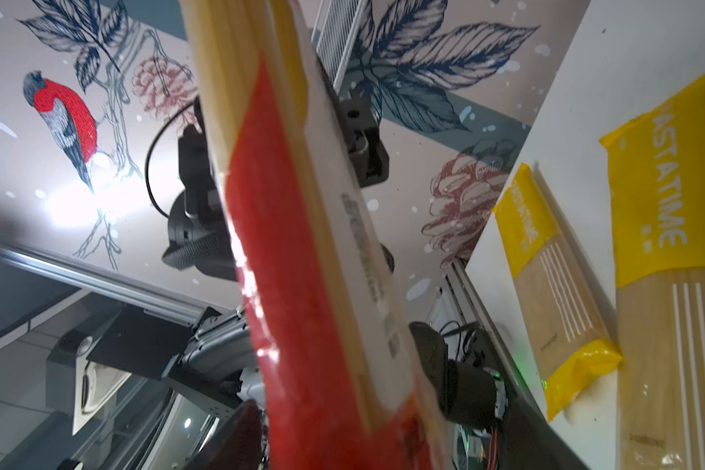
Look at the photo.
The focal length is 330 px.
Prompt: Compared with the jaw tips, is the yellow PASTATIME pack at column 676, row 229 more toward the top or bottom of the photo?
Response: top

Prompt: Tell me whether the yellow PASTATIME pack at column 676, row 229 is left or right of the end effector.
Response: right

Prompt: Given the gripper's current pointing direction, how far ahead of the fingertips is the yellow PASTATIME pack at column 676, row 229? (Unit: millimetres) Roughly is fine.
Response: 137 millimetres

